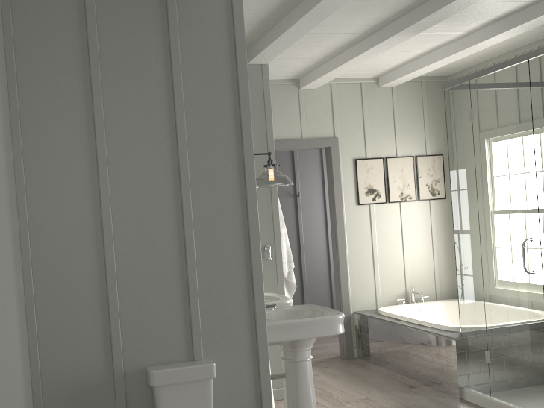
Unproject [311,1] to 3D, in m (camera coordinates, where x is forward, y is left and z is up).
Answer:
(4.01, -0.23, 1.20)

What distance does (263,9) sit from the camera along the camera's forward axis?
166 inches

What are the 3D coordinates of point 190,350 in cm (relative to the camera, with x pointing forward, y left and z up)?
(325, 41, -74)

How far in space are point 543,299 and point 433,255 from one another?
271 centimetres

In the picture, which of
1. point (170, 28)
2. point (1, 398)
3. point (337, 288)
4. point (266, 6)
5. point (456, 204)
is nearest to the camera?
point (1, 398)

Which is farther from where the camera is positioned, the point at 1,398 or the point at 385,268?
the point at 385,268

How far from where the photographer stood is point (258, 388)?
336 cm

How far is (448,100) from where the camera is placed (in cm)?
503

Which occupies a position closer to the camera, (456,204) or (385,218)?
(456,204)

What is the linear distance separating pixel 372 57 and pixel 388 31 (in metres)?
0.55

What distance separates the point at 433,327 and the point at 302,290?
2533 millimetres

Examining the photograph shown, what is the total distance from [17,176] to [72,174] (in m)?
0.25

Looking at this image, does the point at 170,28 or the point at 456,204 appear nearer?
the point at 170,28

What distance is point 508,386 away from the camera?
15.0 feet

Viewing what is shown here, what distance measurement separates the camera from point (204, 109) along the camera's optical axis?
3.33 m

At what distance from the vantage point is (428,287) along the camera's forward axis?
6898 millimetres

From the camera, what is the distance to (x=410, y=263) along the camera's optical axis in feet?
22.4

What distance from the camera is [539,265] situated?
4.23 metres

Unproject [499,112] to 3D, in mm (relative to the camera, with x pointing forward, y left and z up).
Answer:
(4512, -1489, 600)

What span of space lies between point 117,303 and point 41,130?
903mm

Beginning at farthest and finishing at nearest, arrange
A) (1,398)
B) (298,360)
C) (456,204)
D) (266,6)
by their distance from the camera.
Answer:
1. (456,204)
2. (266,6)
3. (298,360)
4. (1,398)

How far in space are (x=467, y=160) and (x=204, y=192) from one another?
233 cm

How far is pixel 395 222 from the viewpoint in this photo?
22.3 feet
